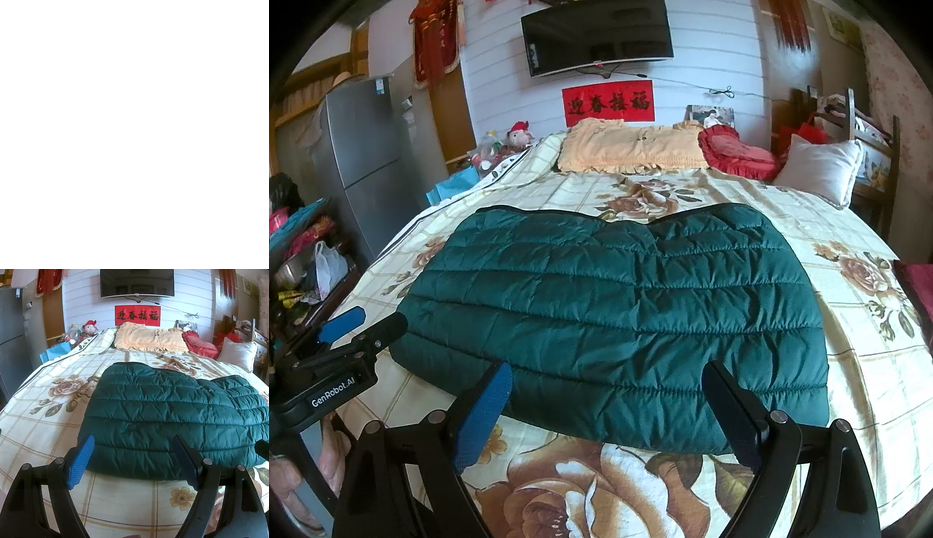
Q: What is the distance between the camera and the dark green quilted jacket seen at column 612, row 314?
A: 18.4 cm
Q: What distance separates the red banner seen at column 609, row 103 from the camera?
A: 108.1 cm
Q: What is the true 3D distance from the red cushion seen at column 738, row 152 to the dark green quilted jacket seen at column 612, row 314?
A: 103.5 cm
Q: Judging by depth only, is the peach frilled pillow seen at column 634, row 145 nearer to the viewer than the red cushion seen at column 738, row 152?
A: No
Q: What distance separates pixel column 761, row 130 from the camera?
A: 94.8 cm
